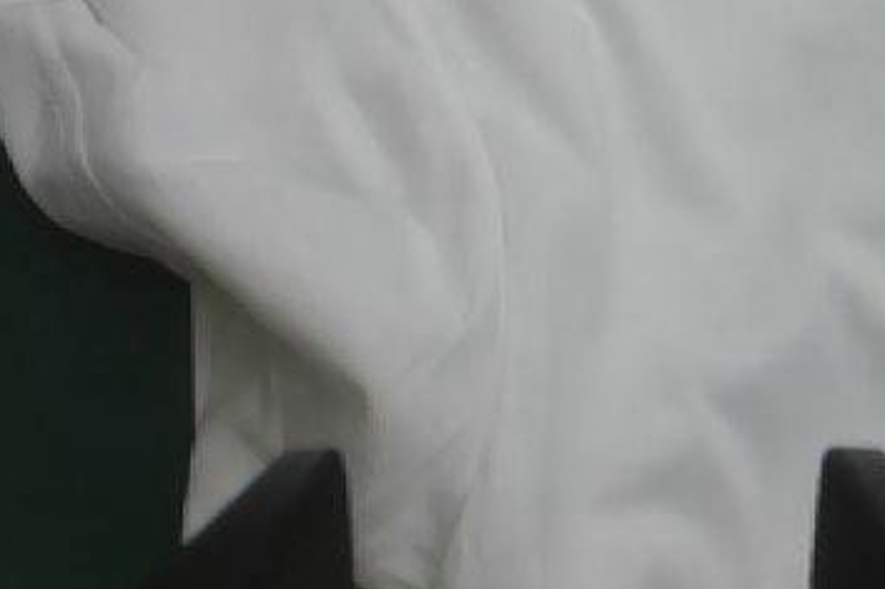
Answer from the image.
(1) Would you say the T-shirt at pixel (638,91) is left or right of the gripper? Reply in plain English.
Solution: Compared with the jaws, the T-shirt at pixel (638,91) is off to the right.
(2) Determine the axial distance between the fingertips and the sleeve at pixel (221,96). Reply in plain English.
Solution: Along where the gripper points, the separation between its tips and the sleeve at pixel (221,96) is 5.9 inches.
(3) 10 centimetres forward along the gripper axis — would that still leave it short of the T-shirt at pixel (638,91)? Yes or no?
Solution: yes
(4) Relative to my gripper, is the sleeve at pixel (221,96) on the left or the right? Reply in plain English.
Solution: To reach the sleeve at pixel (221,96), the hand has to go left.
